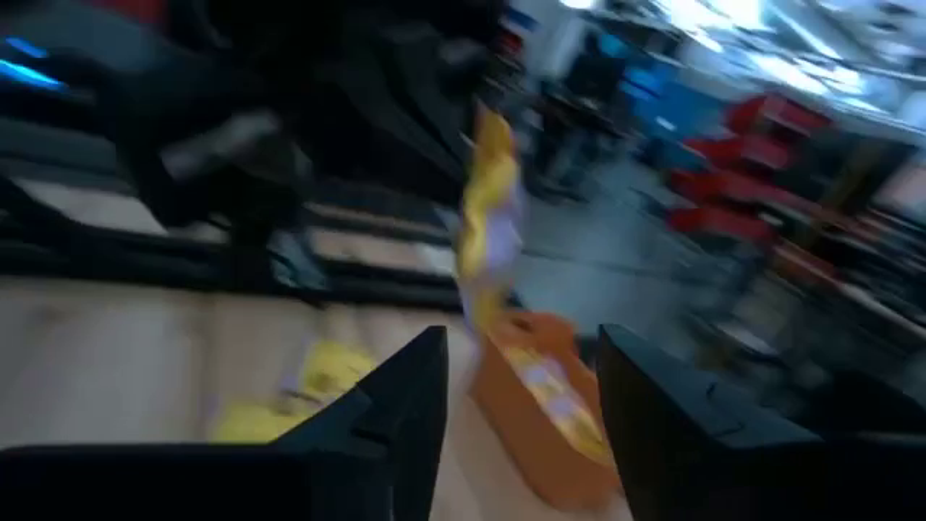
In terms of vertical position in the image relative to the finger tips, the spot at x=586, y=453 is further down.
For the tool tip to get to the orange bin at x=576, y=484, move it 3.3 in right, 10.4 in down and 8.5 in forward.
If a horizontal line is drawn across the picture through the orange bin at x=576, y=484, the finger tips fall above it.
